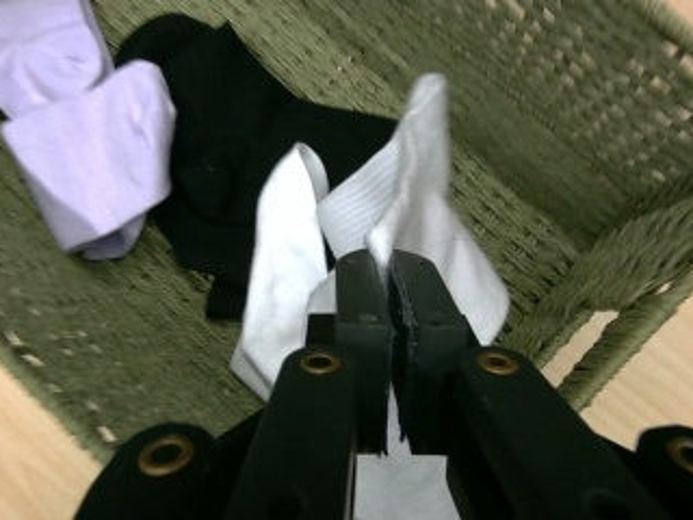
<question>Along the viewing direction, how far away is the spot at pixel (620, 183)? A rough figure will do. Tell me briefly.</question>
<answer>The distance between the lens and the spot at pixel (620, 183) is 27 cm.</answer>
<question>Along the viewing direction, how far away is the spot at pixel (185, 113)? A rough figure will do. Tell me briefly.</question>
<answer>The distance between the lens and the spot at pixel (185, 113) is 26 cm.</answer>
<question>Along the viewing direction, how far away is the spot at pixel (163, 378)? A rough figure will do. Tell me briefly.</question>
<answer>The distance between the lens and the spot at pixel (163, 378) is 24 cm.</answer>
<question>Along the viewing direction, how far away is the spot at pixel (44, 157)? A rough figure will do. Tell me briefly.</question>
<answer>The distance between the lens and the spot at pixel (44, 157) is 25 cm.</answer>
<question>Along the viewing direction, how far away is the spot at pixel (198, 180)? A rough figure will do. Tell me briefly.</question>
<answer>The distance between the lens and the spot at pixel (198, 180) is 26 cm.</answer>
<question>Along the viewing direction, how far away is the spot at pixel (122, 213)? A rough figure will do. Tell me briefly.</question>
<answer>The distance between the lens and the spot at pixel (122, 213) is 25 cm.</answer>
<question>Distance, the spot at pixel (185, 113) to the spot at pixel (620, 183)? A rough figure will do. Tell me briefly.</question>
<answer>The spot at pixel (185, 113) and the spot at pixel (620, 183) are 25 cm apart.</answer>
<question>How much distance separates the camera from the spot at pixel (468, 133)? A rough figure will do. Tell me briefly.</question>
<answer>From the lens, the spot at pixel (468, 133) is about 28 cm away.</answer>
